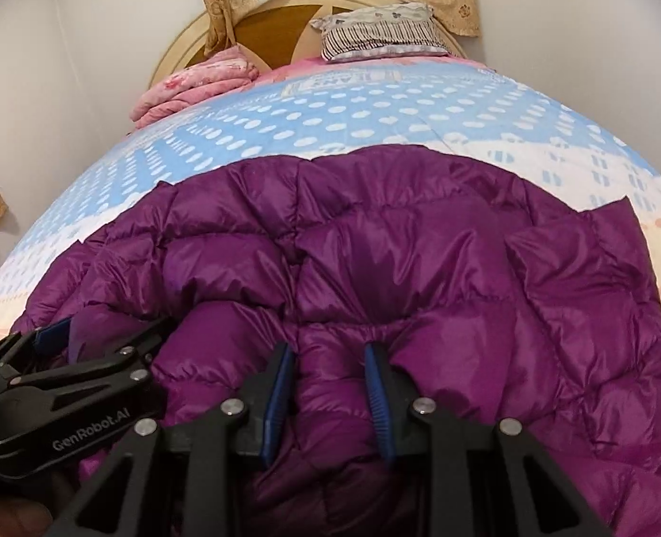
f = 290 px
Measured from the camera, the point at (418, 387) is 8.1 cm away.
Measured from the camera, the point at (523, 166) is 22.7 cm away.
Measured from the camera, the point at (254, 218) is 13.8 cm away.
Measured from the camera, the point at (450, 248) is 10.8 cm away.
Measured from the camera, the point at (392, 390) is 7.9 cm away.
Measured from the camera, the point at (318, 313) is 11.6 cm away.
The point at (230, 428) is at a depth of 6.2 cm.
